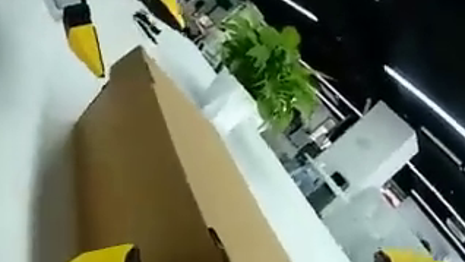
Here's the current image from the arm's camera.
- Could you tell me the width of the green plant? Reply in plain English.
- Close to 18.6 cm.
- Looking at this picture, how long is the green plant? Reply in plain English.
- Estimated 33.8 cm.
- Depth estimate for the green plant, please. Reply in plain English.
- Somewhere near 76.4 cm.
